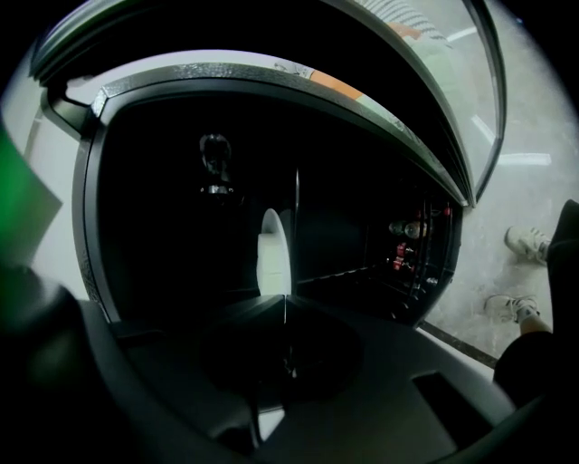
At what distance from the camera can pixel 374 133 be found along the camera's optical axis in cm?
10.0

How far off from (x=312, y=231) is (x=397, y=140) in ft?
1.073

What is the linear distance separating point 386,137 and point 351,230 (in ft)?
1.277

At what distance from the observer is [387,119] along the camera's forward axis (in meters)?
0.100

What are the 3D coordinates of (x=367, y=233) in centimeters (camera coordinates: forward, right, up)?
(48.7, 30.3, -1.3)

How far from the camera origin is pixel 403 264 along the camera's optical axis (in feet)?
1.471

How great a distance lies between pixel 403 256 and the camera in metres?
0.453

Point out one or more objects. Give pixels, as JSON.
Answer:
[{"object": "white round plate", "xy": [273, 255]}]

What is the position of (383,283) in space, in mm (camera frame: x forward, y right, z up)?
(417, 336, -191)

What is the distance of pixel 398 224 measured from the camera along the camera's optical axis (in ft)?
1.416

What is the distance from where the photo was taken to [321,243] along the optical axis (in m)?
0.436

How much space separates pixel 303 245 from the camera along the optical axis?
0.419 meters

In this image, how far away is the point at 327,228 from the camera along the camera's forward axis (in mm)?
430

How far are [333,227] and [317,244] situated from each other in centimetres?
7.6

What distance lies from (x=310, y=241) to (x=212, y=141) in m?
0.373
